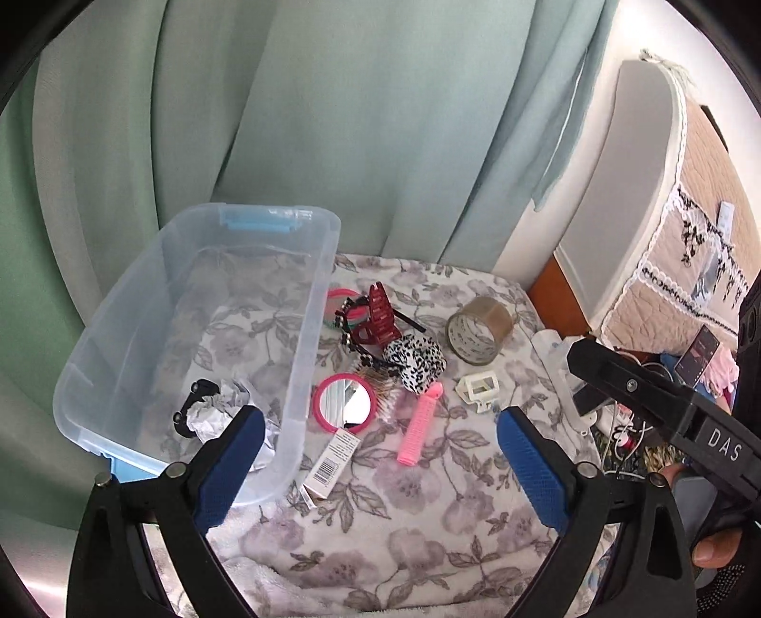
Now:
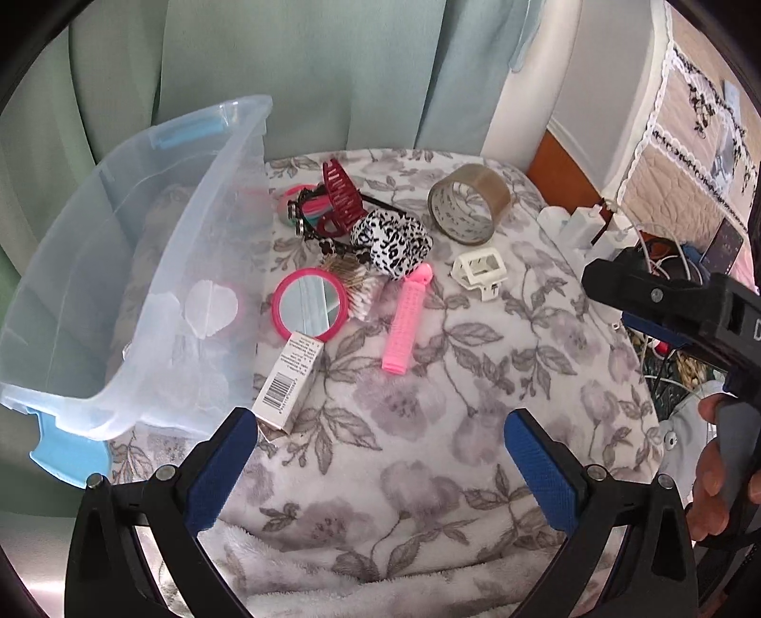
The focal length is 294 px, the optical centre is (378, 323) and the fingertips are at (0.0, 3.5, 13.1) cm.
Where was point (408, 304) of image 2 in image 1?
[422, 413]
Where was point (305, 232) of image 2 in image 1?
[349, 343]
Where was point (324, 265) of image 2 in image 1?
[360, 372]
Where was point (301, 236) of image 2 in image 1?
[341, 341]
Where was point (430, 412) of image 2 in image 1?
[429, 494]
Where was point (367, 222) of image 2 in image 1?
[402, 348]
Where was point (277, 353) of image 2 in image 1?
[320, 440]
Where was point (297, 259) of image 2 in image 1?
[334, 359]
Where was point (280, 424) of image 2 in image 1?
[325, 495]
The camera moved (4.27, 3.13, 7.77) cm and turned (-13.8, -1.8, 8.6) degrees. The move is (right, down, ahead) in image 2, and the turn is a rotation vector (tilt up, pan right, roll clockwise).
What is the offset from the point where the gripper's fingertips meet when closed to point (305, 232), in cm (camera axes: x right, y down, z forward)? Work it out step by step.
In image 1: (349, 343)
Lens distortion: too large to triangulate
Estimated depth ≈ 29.0 cm
Right of the camera ≈ -7.6 cm
Down from the camera ≈ -9.5 cm
Offset = (right, down, depth) - fingertips = (-7.6, -9.5, 29.0) - (0.0, 3.5, 13.1) = (-7.6, -13.0, 15.9) cm
Between the fingers? no
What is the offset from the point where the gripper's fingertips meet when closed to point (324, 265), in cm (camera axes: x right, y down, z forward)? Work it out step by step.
In image 1: (360, 372)
Lens distortion: small
Without the rotation = (360, 372) rotated by (13.8, 1.8, -8.6) degrees = (372, 302)
Shift in x = 372 - 324 = 48 px
Pixels from centre = 372 - 378 = -6 px
Depth = (focal length · move right - pixels from centre · move ahead) / shift = (294 · 4.27 - (-6) · 7.77) / 48 = (1255.38 - (-46.62)) / 48 = 1302 / 48 = 27.1 cm
Right of the camera = (x - centre x) · depth / focal length = (324 - 378) · 27.1 / 294 = -5.0 cm
Down from the camera = (y - centre y) · depth / focal length = (265 - 323) · 27.1 / 294 = -5.3 cm
Offset = (right, down, depth) - fingertips = (-5.0, -5.3, 27.1) - (0.0, 3.5, 13.1) = (-5.0, -8.8, 14.0) cm
Between the fingers? no
